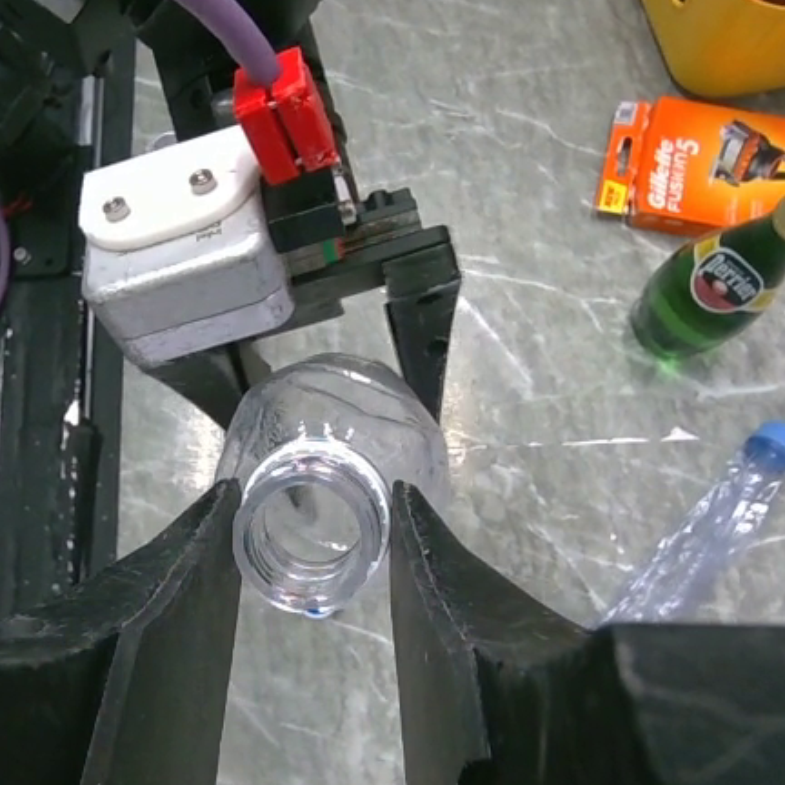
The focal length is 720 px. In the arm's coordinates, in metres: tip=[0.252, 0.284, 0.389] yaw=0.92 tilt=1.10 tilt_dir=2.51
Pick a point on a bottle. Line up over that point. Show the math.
Bottle: at (716, 284)
Spot straight below the gripper: (315, 501)
Gap right in the image ≈ 0.218 m
Gap up in the image ≈ 0.154 m
Image right, in the arm's axes = (cos(yaw), sin(yaw)) = (cos(0.92), sin(0.92)) = (0.606, 0.796)
Image up, in the arm's axes = (-sin(yaw), cos(yaw)) = (-0.796, 0.606)
Move = gap right * image right + gap up * image up = 0.218 * (0.606, 0.796) + 0.154 * (-0.796, 0.606) = (0.010, 0.267) m
Target = tip + move = (0.252, 0.284) + (0.010, 0.267) = (0.262, 0.551) m
Length of the move = sqrt(0.010^2 + 0.267^2) = 0.267 m
Lined up before moving (within 0.02 m)? 0.267 >= 0.02, so no
